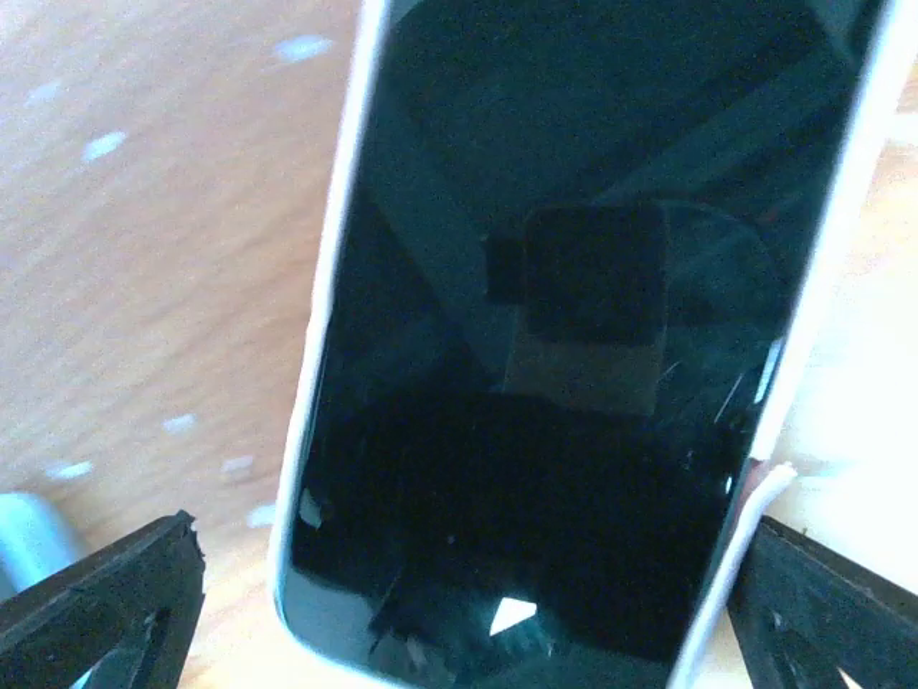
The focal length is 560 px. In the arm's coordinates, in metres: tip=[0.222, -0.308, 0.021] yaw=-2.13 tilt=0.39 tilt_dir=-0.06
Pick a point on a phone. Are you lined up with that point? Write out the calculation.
Phone: at (594, 200)
Spot straight below the gripper: (465, 545)
Gap right in the picture ≈ 0.021 m
Gap up in the picture ≈ 0.058 m
Picture right, in the arm's axes = (cos(yaw), sin(yaw)) = (cos(-2.13), sin(-2.13)) = (-0.531, -0.848)
Picture up, in the arm's axes = (-sin(yaw), cos(yaw)) = (0.848, -0.531)
Move = gap right × picture right + gap up × picture up = 0.021 × (-0.531, -0.848) + 0.058 × (0.848, -0.531) = (0.038, -0.049) m
New position = tip + move = (0.222, -0.308) + (0.038, -0.049) = (0.260, -0.357) m
Distance to move = √(0.038² + (-0.049)²) = 0.062 m
Lined up (within 0.02 m)? 0.062 ≥ 0.02, so no
